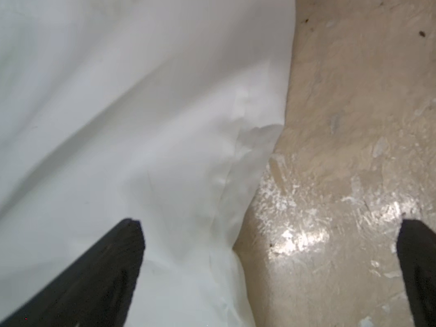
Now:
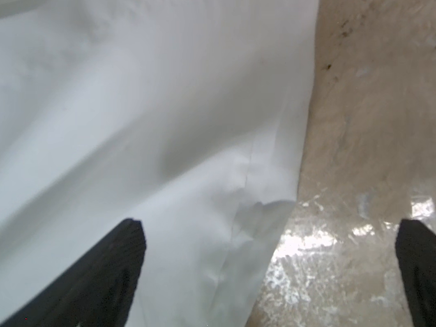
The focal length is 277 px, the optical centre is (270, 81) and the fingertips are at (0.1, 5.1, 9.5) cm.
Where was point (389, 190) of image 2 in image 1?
[352, 112]
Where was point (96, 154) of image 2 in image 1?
[128, 90]
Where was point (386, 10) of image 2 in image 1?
out of view
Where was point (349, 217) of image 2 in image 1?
[323, 135]
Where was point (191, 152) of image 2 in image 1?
[203, 88]
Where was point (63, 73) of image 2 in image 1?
[104, 26]
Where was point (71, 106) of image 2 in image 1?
[109, 52]
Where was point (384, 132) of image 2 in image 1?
[347, 68]
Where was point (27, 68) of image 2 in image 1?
[77, 21]
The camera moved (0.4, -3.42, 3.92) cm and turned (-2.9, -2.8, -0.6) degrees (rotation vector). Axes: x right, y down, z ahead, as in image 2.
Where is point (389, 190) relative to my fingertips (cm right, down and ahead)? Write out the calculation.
Match in image 1: (352, 112)
Lens distortion: small
With the camera's turn undone = (352, 112) rotated by (2.9, 2.8, 0.6) degrees = (366, 99)
Parallax in y = 99 - 190 = -91 px
Pixels from centre = 99 - 81 = 18 px
Depth = (focal length * move down - pixels from centre * move ahead) / parallax = (277 * (-3.42) - 18 * 3.92) / (-91) = (-947.34 - 70.56) / (-91) = -1017.9 / (-91) = 11.2 cm
Right of the camera ≈ 4.8 cm
Down from the camera ≈ 4.1 cm
Offset = (right, down, depth) - fingertips = (4.8, 4.1, 11.2) - (0.1, 5.1, 9.5) = (4.7, -1.0, 1.7) cm
Between the fingers? no
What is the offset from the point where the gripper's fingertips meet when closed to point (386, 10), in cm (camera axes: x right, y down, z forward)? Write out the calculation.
Match in image 1: out of view, so can't triangulate
Depth ≈ 10.9 cm
Right of the camera ≈ 4.6 cm
Down from the camera ≈ -2.6 cm
Offset = (right, down, depth) - fingertips = (4.6, -2.6, 10.9) - (0.1, 5.1, 9.5) = (4.5, -7.7, 1.4) cm
Between the fingers? no
